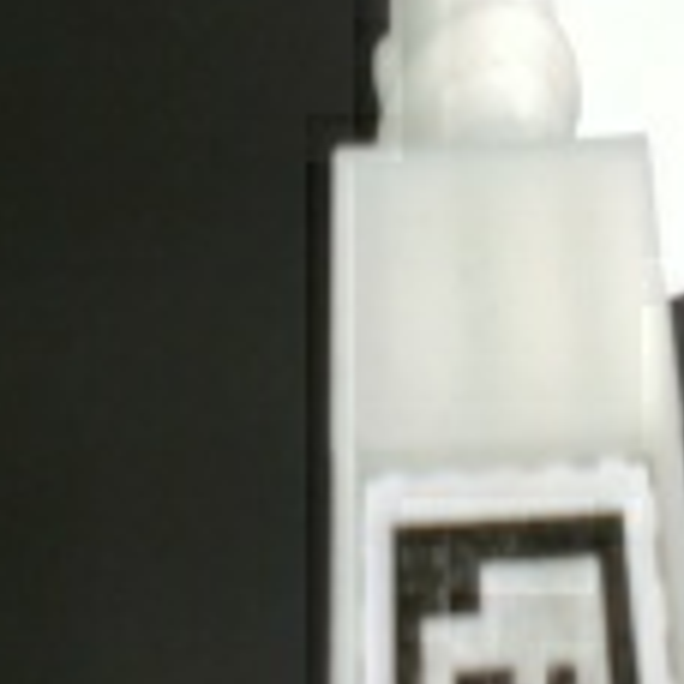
Query: Measure the straight-line distance from the surface at column 129, row 495 to the surface at column 69, row 399.
Result: approximately 1.6 cm
Query: Measure the straight-line distance from the surface at column 147, row 129 to the surface at column 75, row 231.
Result: approximately 1.9 cm
Query: Measure the straight-line distance from the surface at column 603, row 117 to the surface at column 231, row 75.
Result: approximately 8.2 cm
Query: Please tell me the depth of the surface at column 231, row 75 as seen from the camera.
Result: approximately 20.7 cm
